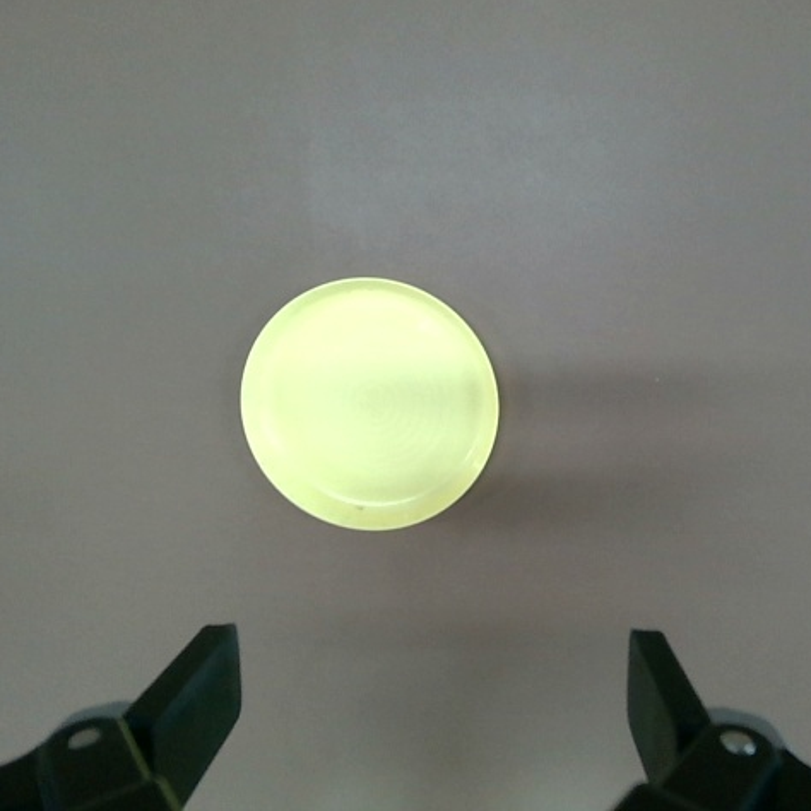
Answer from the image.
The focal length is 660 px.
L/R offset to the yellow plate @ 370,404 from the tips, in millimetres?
My estimate is 70 mm left.
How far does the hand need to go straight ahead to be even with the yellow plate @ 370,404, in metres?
The yellow plate @ 370,404: 0.334 m.
